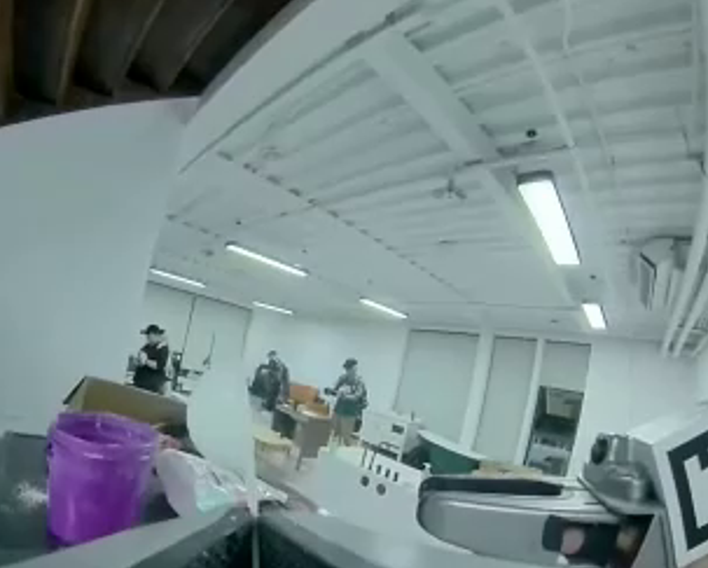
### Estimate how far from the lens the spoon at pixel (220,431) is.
11.2 centimetres.

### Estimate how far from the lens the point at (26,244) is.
117.9 centimetres.

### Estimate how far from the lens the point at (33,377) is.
120.9 centimetres.

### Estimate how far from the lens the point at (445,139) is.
187.2 centimetres.

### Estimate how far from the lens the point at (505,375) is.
539.9 centimetres.

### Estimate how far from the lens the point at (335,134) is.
228.6 centimetres.

